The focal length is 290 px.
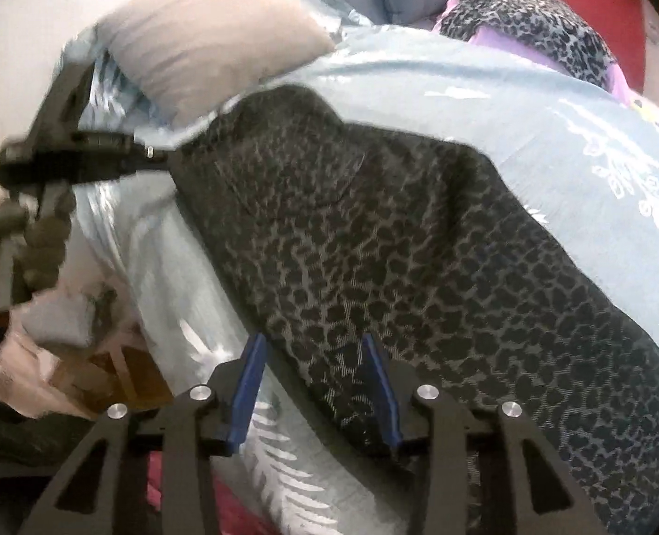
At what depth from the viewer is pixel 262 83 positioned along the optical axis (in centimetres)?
47.1

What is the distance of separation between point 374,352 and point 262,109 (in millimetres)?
267

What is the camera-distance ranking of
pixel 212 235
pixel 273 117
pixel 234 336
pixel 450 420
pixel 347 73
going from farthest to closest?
pixel 347 73
pixel 273 117
pixel 212 235
pixel 234 336
pixel 450 420

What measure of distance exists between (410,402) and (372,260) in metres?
0.104

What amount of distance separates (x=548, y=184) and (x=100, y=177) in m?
0.431

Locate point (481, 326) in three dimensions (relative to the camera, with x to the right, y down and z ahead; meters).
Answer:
(0.080, 0.031, 0.133)

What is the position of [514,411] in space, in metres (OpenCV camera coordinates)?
(0.056, 0.043, 0.065)

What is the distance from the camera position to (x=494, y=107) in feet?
0.973

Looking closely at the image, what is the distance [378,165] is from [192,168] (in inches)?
6.69

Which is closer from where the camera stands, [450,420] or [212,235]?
[450,420]

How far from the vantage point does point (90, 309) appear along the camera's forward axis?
56.1 cm

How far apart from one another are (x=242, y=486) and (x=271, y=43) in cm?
65.7

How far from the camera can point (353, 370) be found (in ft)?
0.455

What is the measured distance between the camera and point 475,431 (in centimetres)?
6.4

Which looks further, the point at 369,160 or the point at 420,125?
the point at 420,125

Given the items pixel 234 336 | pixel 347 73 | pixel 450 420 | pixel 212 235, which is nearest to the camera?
pixel 450 420

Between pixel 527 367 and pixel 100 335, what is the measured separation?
33.89 inches

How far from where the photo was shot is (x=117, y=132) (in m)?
0.160

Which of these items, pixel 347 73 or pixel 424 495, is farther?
pixel 347 73

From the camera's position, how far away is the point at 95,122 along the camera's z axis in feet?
1.317

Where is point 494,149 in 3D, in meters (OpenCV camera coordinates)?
(0.170, -0.119, 0.242)

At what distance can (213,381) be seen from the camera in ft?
0.281

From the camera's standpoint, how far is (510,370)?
115 millimetres
